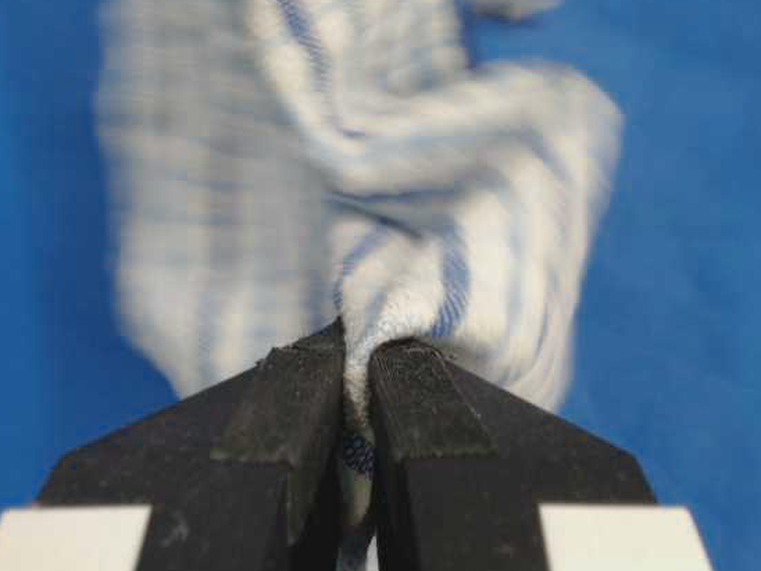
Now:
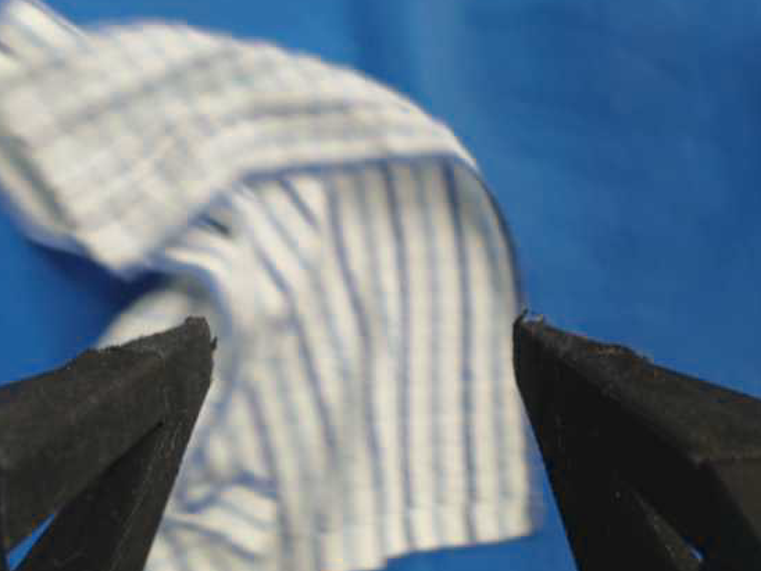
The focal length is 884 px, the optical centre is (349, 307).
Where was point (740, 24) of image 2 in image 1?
out of view
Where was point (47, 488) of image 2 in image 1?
on the gripper
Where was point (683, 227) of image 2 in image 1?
out of view
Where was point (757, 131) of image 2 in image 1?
out of view
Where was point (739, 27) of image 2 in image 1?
out of view
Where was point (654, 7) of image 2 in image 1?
out of view
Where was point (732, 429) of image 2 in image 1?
on the gripper
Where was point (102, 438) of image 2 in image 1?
on the gripper
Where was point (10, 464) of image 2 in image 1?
on the gripper
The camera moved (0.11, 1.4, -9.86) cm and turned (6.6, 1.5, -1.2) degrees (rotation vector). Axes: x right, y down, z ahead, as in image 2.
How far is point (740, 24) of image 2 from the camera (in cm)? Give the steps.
Match in image 1: out of view, so can't triangulate
Depth by eye ≈ 45.0 cm
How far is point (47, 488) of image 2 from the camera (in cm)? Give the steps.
Match in image 1: it moves with the camera, so can't triangulate
Depth by eye ≈ 10.0 cm
